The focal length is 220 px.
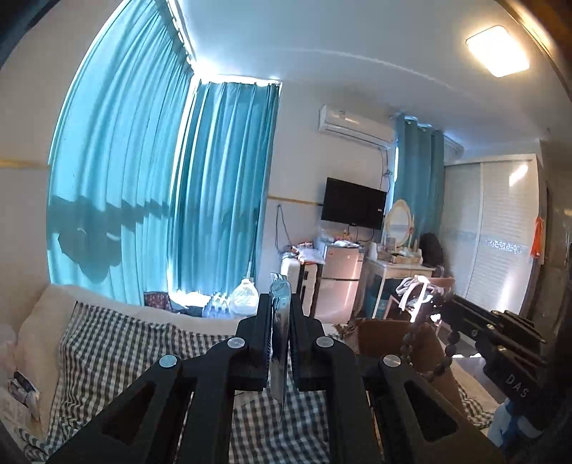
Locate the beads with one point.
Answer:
(438,371)

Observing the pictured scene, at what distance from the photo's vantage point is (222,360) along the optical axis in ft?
0.216

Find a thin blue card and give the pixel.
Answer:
(279, 343)

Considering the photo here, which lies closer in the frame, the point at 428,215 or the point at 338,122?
the point at 338,122

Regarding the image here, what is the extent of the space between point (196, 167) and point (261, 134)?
746 millimetres

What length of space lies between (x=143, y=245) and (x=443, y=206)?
3.421 meters

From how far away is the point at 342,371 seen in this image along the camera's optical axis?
0.060 metres

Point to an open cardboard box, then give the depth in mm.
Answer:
[383, 337], 393 mm

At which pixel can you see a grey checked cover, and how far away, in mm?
(118,343), 390 mm

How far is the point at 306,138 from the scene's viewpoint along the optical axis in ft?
6.854

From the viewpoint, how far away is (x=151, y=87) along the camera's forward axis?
40.34 inches

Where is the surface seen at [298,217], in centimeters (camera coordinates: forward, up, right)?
(221.7, 27.4, 20.9)

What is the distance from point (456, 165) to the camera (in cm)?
200.6

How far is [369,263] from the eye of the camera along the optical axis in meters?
2.241

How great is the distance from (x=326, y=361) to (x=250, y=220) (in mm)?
2201

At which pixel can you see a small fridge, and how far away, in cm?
(340, 286), 198.9 cm

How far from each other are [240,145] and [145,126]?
110.1 centimetres

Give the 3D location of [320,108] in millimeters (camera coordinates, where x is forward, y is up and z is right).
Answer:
(2040, 1492, 467)

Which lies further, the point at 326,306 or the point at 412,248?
the point at 412,248

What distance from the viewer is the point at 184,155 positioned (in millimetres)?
1962

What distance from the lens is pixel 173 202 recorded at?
2010mm
